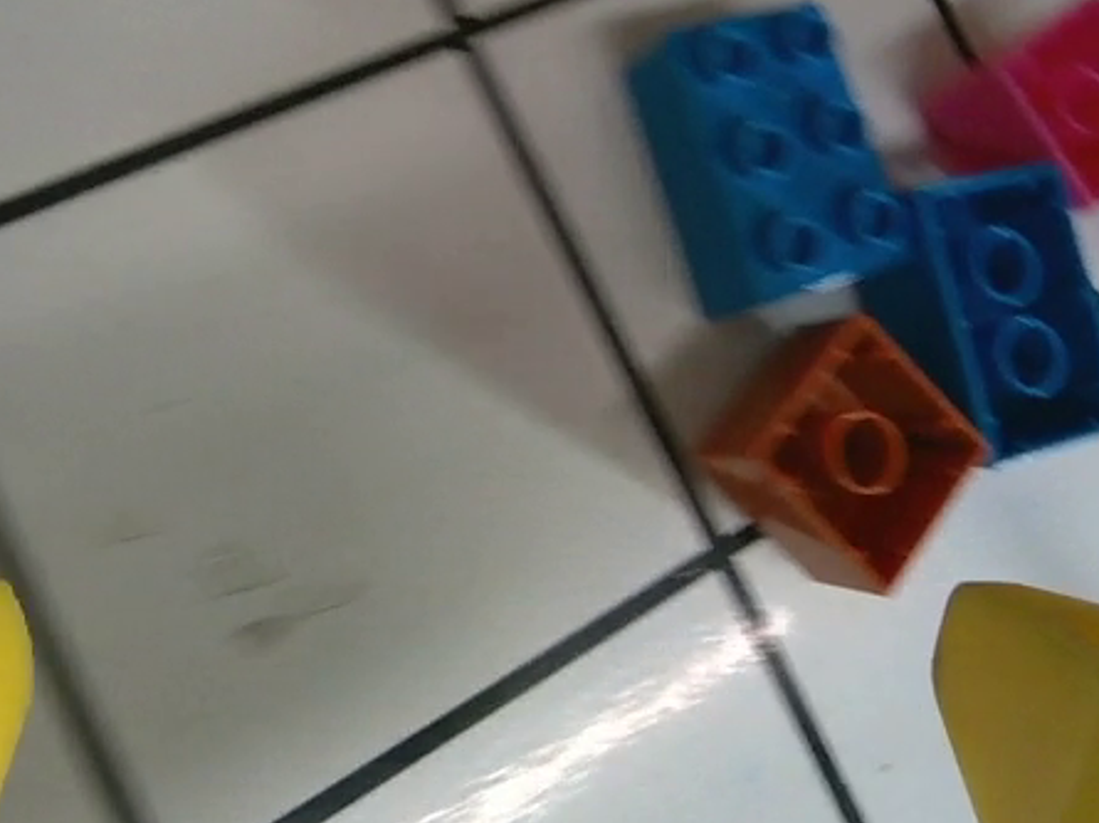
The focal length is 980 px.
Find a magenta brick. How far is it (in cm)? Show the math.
Pixel: (1063, 102)
Opposite edges: (1007, 40), (1093, 204)
Size in pixels = sqrt((1093 - 1007)**2 + (204 - 40)**2) = 185 px
True size ~ 3.4 cm
Depth = focal length * true size / size in pixels = 980 * 3.4 / 185 = 18.0 cm
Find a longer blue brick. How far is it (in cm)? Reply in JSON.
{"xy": [766, 151], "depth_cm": 16.0}
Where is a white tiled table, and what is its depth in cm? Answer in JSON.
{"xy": [174, 48], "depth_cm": 15.8}
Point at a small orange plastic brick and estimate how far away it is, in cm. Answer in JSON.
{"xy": [845, 451], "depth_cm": 15.9}
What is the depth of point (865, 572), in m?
0.151
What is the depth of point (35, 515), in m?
0.140
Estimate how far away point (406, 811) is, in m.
0.147
